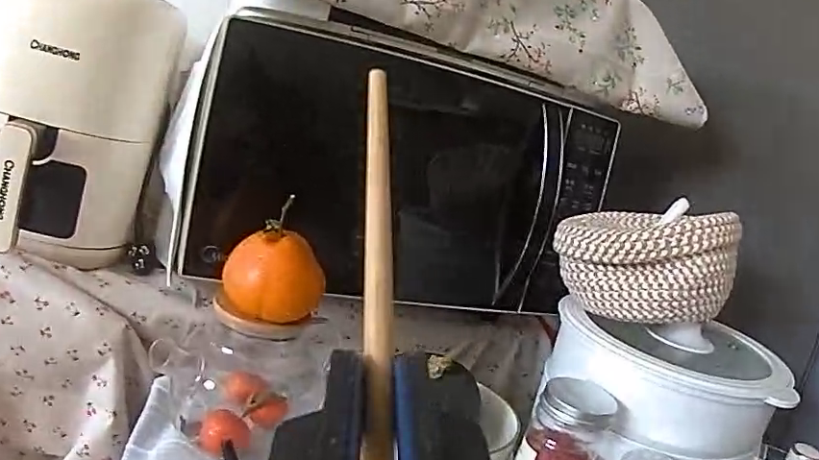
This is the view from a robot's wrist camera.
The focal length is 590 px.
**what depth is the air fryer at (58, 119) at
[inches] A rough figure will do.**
19 in.

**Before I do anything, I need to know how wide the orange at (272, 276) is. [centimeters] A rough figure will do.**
8 cm.

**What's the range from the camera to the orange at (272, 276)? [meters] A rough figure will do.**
0.43 m.

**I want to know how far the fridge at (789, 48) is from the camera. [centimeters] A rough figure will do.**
58 cm.

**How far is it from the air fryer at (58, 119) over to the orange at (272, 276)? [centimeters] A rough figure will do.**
27 cm.

